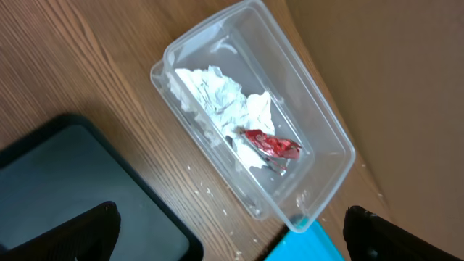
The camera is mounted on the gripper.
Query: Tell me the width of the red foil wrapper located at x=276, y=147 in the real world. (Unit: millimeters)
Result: 36 mm
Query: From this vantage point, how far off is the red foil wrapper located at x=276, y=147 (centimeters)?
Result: 41 cm
